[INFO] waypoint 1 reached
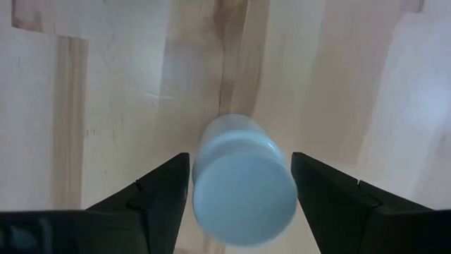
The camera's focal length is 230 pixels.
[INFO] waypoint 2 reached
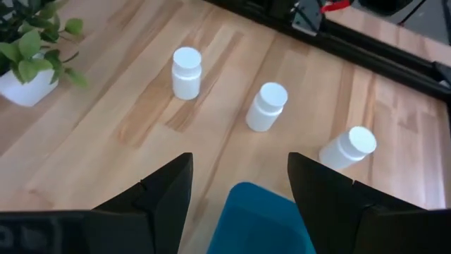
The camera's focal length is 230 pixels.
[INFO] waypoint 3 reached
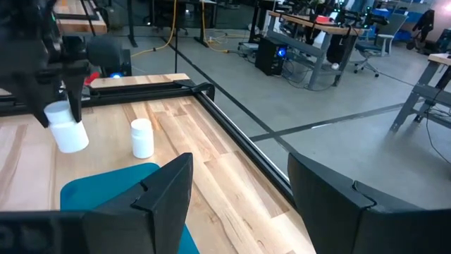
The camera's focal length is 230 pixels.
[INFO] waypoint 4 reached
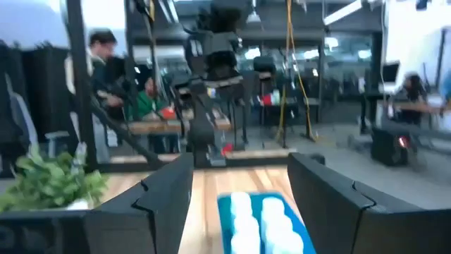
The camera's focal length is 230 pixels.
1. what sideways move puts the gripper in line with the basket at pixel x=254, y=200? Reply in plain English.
From here, 4.9 cm to the right.
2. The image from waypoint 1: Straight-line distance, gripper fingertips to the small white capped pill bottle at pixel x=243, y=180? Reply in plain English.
3.3 cm in a straight line.
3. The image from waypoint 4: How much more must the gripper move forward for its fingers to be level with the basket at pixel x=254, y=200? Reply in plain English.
About 27.2 cm.
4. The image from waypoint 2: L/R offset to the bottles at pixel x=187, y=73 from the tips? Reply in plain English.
For the bottles at pixel x=187, y=73: 5.8 cm to the left.
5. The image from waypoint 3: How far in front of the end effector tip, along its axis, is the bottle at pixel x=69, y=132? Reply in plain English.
Looks like 20.6 cm.
